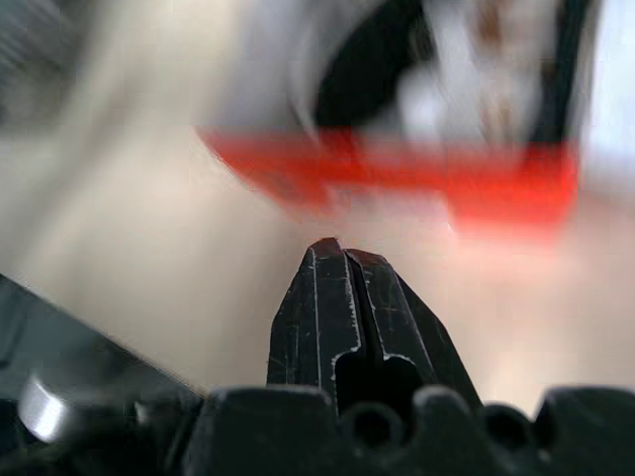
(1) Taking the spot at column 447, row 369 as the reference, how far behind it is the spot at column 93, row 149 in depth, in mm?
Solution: about 274 millimeters
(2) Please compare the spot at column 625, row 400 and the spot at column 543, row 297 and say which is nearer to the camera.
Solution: the spot at column 625, row 400
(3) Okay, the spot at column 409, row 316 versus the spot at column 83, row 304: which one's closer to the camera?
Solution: the spot at column 409, row 316
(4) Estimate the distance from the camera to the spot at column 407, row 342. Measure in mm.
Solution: about 63 millimeters
